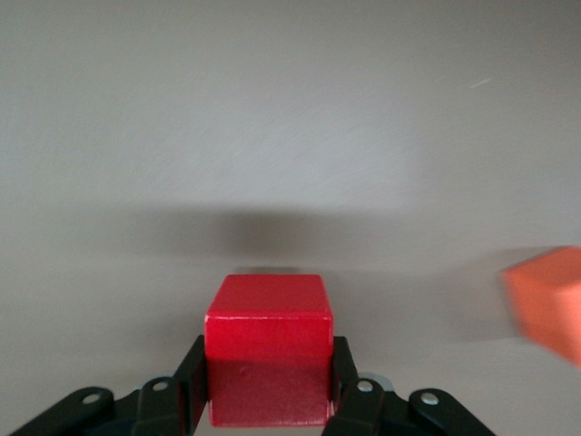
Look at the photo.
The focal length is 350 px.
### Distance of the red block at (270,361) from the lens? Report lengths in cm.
14.0 centimeters.

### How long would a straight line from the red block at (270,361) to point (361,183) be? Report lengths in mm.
136 millimeters.

